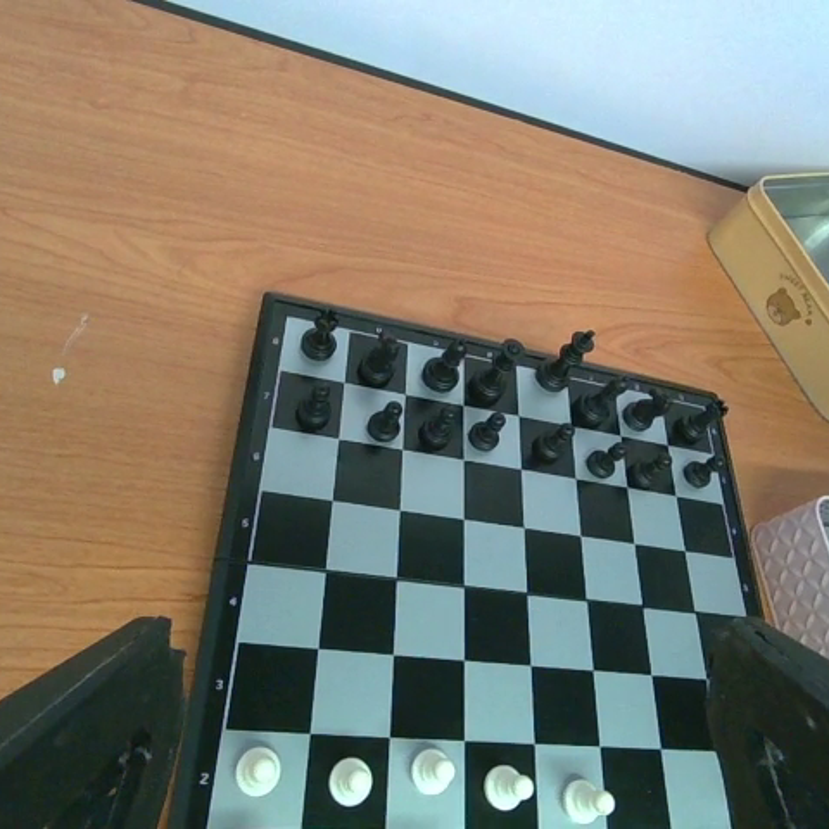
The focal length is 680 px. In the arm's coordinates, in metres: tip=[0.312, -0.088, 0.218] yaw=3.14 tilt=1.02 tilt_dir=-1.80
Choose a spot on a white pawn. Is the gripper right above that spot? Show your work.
White pawn: at (588, 802)
Where the gripper would land: (275, 760)
Gap right in the image ≈ 0.129 m
Gap up in the image ≈ -0.011 m
Image right, in the arm's axes = (cos(yaw), sin(yaw)) = (cos(3.14), sin(3.14)) = (-1.000, 0.002)
Image up, in the arm's axes = (-sin(yaw), cos(yaw)) = (-0.002, -1.000)
Move = gap right * image right + gap up * image up = 0.129 * (-1.000, 0.002) + (-0.011) * (-0.002, -1.000) = (-0.129, 0.011) m
Goal = tip + move = (0.312, -0.088) + (-0.129, 0.011) = (0.183, -0.077) m
Distance to move = sqrt((-0.129)^2 + 0.011^2) = 0.129 m
Lined up (within 0.02 m)? 0.129 >= 0.02, so no
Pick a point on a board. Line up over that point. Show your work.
Board: at (491, 608)
Where the gripper would land: (275, 760)
Gap right in the image ≈ 0.090 m
Gap up in the image ≈ 0.065 m
Image right, in the arm's axes = (cos(yaw), sin(yaw)) = (cos(3.14), sin(3.14)) = (-1.000, 0.002)
Image up, in the arm's axes = (-sin(yaw), cos(yaw)) = (-0.002, -1.000)
Move = gap right * image right + gap up * image up = 0.090 * (-1.000, 0.002) + 0.065 * (-0.002, -1.000) = (-0.090, -0.065) m
Goal = tip + move = (0.312, -0.088) + (-0.090, -0.065) = (0.222, -0.153) m
Distance to move = sqrt((-0.090)^2 + (-0.065)^2) = 0.111 m
Already lined up (within 0.02 m)? 0.111 >= 0.02, so no
